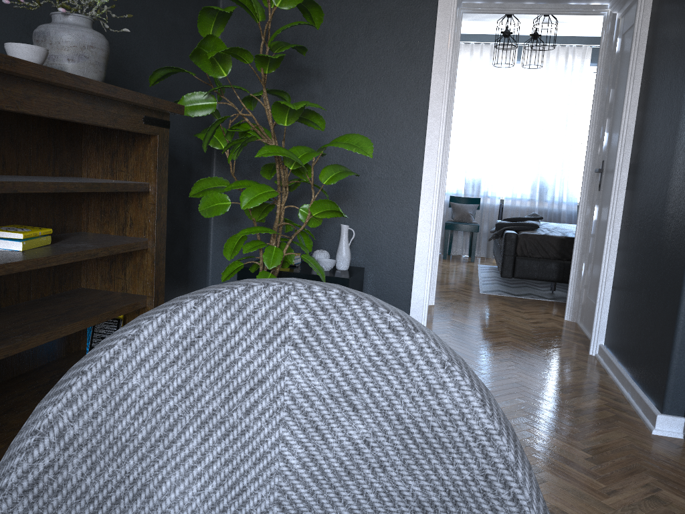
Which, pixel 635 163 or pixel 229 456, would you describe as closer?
pixel 229 456

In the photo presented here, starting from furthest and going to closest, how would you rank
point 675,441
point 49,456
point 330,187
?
point 330,187, point 675,441, point 49,456

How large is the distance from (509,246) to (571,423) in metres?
2.95

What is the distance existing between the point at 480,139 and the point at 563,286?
2.63 metres

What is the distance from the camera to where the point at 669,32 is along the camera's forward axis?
2812mm

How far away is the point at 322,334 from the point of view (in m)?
0.60

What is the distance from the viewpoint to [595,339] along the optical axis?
137 inches

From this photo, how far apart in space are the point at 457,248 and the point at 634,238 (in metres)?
5.05

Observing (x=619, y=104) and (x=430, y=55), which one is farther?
(x=619, y=104)

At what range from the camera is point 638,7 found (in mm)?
3217

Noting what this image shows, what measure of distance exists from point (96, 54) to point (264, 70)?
77cm

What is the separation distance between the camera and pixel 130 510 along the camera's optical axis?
1.80 ft

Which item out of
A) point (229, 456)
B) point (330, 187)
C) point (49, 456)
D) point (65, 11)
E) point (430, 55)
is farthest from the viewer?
point (330, 187)

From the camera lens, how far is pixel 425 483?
562mm

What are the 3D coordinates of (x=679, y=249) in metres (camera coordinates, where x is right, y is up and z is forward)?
(1.36, 0.07, 2.39)

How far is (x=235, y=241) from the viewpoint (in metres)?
2.87

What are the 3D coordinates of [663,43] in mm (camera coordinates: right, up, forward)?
(1569, 1088, 2901)

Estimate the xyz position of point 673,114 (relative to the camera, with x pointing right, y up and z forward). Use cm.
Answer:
(147, 68, 264)

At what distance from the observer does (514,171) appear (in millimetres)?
7765

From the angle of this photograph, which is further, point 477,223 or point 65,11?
point 477,223

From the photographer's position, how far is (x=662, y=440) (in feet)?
7.61

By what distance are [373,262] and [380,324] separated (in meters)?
3.13

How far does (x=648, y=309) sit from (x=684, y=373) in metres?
0.42
